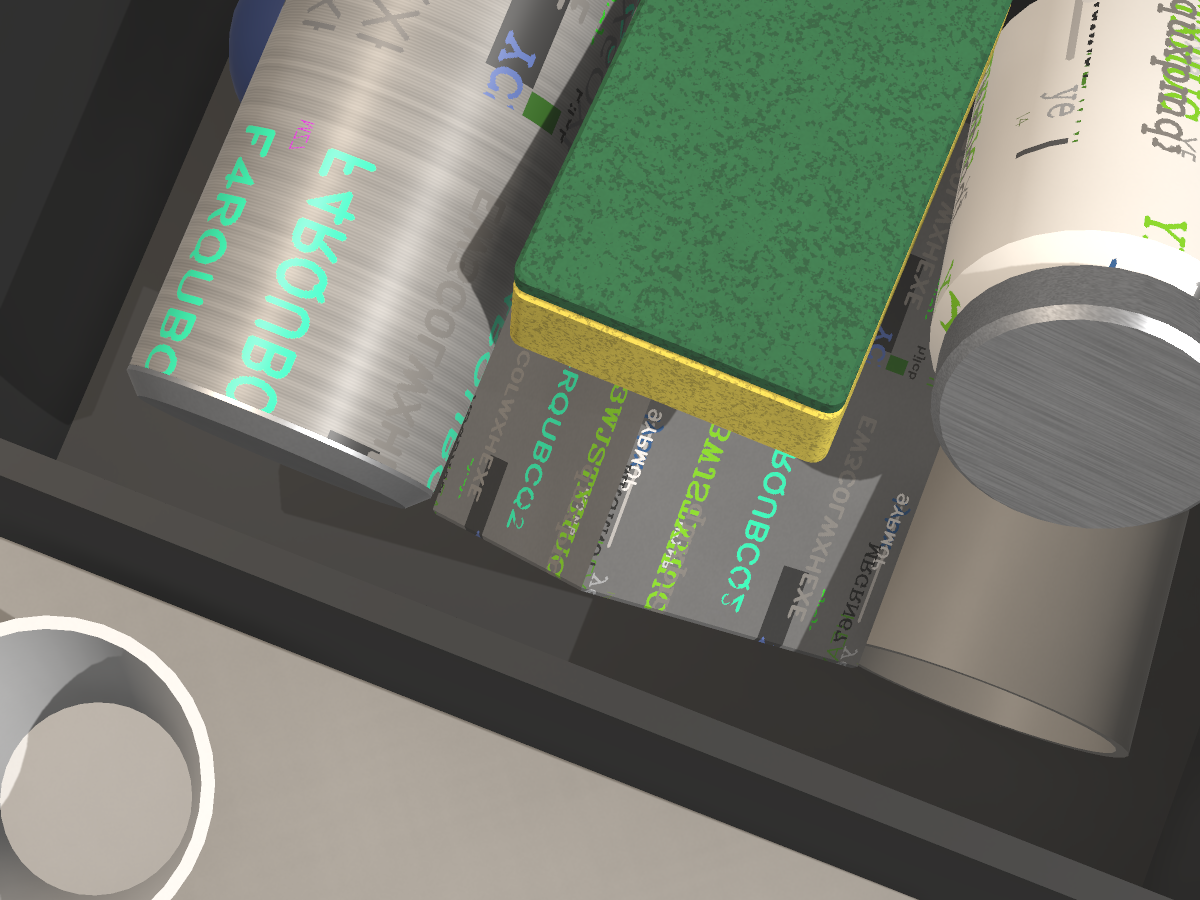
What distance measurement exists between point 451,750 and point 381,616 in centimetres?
22.0

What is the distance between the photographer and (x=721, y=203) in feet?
1.82

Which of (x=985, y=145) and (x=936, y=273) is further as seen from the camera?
(x=936, y=273)

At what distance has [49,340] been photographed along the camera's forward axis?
2.213 feet

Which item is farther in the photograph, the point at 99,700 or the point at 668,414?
the point at 99,700

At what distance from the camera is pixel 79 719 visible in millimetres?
715

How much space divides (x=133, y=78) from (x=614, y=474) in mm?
147

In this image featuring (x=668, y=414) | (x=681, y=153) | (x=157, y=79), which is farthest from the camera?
(x=157, y=79)

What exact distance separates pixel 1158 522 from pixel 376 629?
223mm

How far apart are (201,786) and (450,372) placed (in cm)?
12.9

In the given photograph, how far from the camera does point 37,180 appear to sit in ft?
2.01

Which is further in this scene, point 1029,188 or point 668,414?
point 668,414

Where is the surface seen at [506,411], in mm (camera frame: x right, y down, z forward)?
(-21, -9, 651)

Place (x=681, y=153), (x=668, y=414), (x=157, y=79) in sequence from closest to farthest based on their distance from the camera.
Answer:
(x=681, y=153)
(x=668, y=414)
(x=157, y=79)

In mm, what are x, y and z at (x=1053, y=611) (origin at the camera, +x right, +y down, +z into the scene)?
(101, 36, 650)

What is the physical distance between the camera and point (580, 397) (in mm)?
631

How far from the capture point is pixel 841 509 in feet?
2.12

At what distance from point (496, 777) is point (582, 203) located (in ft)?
0.68

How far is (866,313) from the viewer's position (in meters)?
0.55

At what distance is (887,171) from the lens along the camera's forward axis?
0.56m

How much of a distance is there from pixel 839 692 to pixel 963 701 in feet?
0.10

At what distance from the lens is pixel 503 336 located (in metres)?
0.66

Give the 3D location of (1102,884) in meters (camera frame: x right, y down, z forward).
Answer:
(0.086, 0.074, 0.497)
